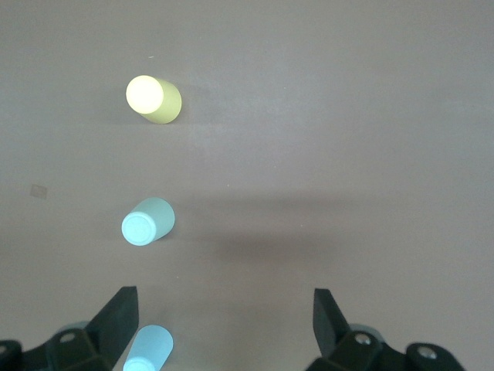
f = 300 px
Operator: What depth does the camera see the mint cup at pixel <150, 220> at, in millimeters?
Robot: roughly 474 mm
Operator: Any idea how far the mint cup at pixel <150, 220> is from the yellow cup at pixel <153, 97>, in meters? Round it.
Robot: roughly 0.19 m
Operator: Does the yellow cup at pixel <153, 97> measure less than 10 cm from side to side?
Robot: yep
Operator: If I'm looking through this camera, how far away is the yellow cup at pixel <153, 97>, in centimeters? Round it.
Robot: roughly 45 cm
